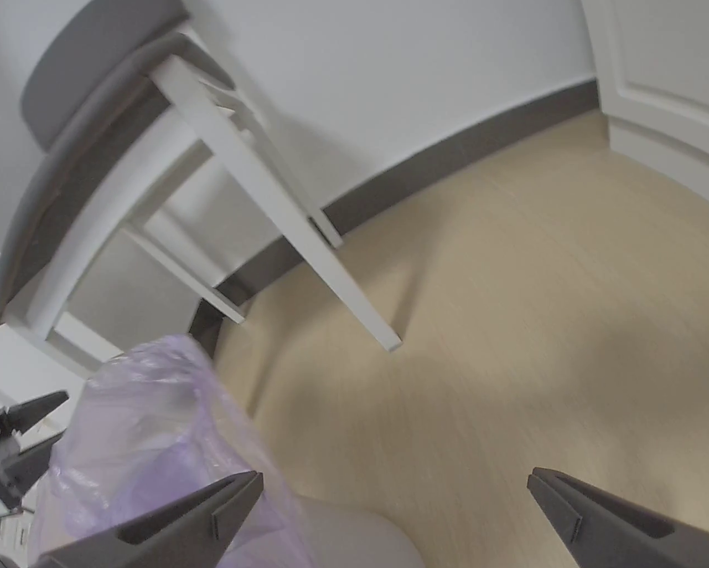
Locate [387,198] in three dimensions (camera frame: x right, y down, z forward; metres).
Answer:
(0.077, -0.212, 0.699)

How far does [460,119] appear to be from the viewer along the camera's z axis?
2.003 feet

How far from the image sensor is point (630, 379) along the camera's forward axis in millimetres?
204

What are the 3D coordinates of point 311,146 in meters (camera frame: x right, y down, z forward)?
(-0.098, -0.305, 0.619)

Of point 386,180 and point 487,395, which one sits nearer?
point 487,395

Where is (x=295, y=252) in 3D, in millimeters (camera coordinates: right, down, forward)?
(-154, -83, 753)

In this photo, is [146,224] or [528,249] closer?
[528,249]

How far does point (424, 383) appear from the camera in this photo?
0.34 metres

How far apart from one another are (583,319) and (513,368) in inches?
4.29

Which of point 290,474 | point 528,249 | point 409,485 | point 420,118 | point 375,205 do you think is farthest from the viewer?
point 375,205

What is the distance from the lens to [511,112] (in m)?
0.60

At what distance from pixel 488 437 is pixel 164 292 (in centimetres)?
78.7

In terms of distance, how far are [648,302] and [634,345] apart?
68 mm

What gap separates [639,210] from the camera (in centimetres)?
32.4

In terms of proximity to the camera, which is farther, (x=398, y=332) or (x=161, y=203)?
(x=161, y=203)

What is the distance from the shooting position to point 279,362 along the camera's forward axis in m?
0.55

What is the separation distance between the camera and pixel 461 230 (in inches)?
20.23

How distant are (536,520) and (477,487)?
0.222 feet

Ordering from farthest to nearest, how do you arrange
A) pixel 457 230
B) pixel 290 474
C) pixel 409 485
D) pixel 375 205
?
pixel 375 205, pixel 457 230, pixel 290 474, pixel 409 485

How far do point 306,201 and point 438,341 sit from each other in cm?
43.4

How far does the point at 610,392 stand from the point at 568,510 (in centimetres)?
26.1

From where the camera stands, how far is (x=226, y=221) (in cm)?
68.4

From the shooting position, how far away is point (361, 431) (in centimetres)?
34.7
